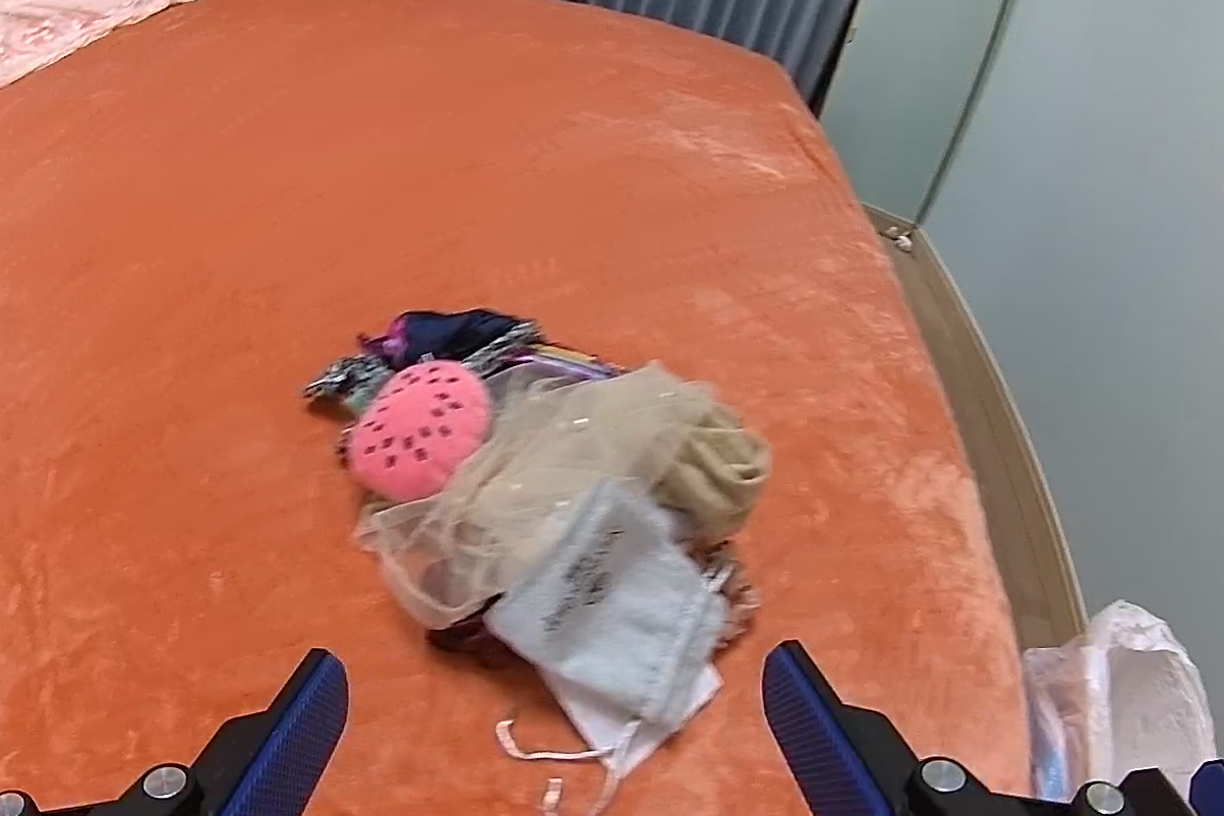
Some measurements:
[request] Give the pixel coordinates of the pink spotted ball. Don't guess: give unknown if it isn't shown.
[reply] (421,427)
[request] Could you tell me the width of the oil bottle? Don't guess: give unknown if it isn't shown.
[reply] unknown
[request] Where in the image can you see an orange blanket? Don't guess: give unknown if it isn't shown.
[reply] (140,326)
